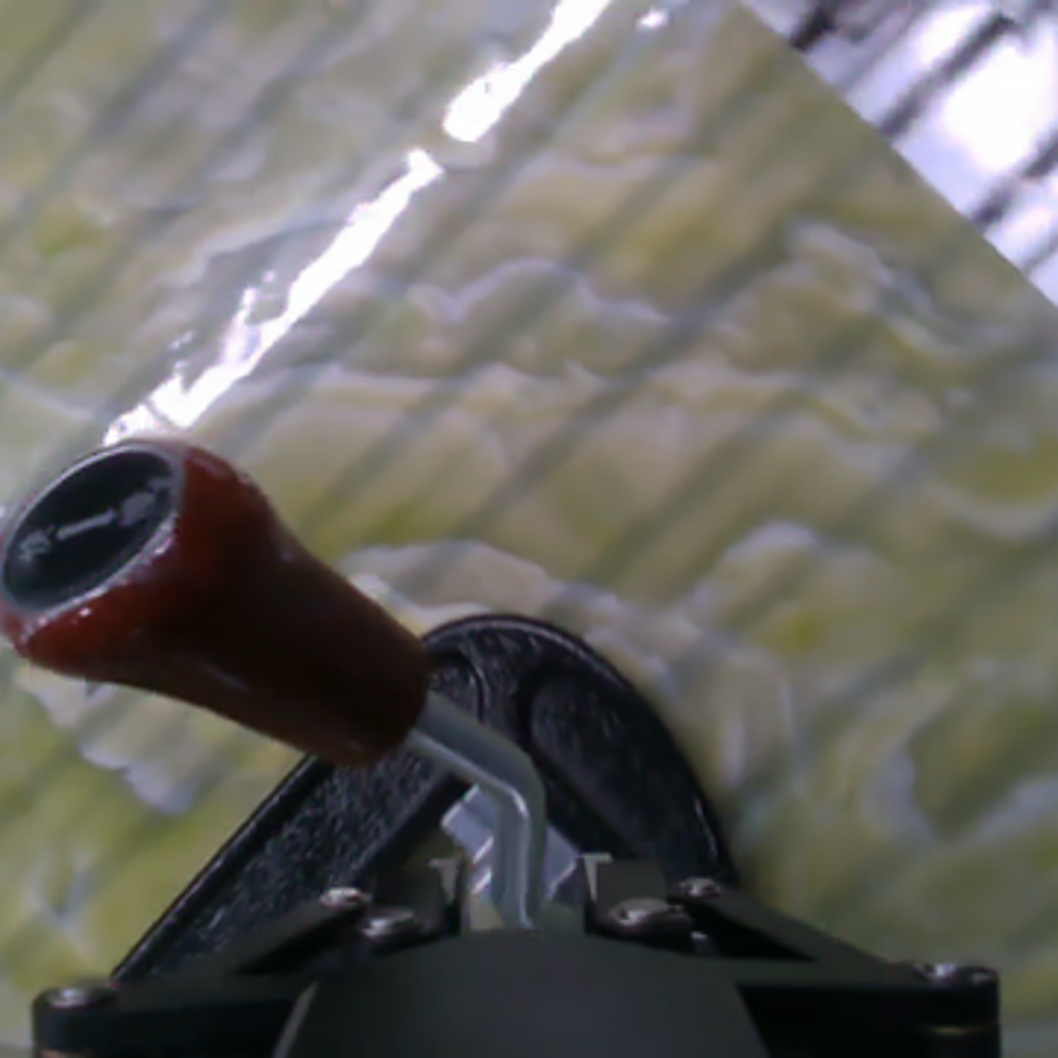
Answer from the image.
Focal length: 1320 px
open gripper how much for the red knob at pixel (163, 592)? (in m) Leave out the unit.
0.037
